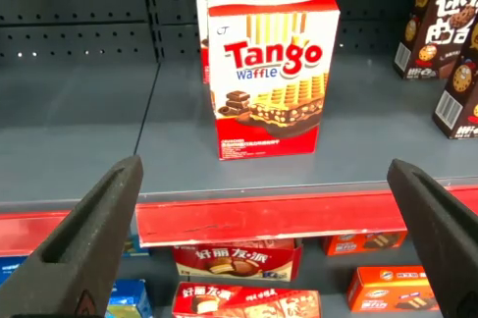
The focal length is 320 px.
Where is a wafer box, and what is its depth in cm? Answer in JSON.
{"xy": [271, 35], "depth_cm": 23.9}
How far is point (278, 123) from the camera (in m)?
0.292
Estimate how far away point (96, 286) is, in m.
0.081
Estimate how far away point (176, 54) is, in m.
0.469
